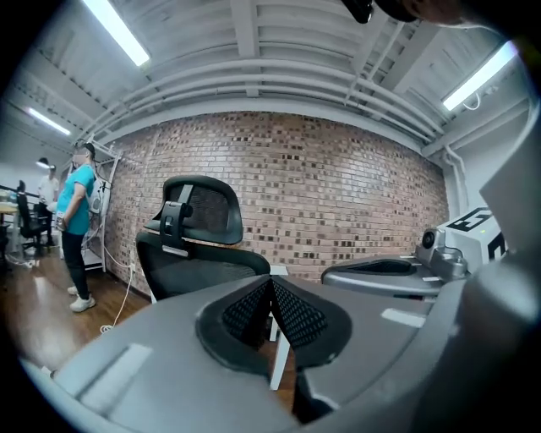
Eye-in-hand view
How far apart are pixel 221,136 and pixel 275,222 in real space, point to point? Tell me briefly.

Around 108.7 centimeters, point to point.

Kindly provide the distance between pixel 238,184 and pixel 197,121. Tell me briefly.

Roughly 106.3 centimeters in a straight line.

Estimate the distance that separates pixel 314,203 and pixel 282,267. Tell me briefly.

Straight line: 63.4 centimeters.

Depth estimate for pixel 238,184, please. Answer in a sentence.

Its depth is about 114.4 centimeters.

Which object, pixel 221,136 or pixel 282,267, has more distance to the camera? Answer in a sentence.

Pixel 221,136 is the more distant one.

Can you tell how far pixel 272,240 is from the camera? Tell me briefly.

About 108.8 centimeters from the camera.

Range to pixel 314,203? Tell me briefly.

111.9 centimeters, roughly.

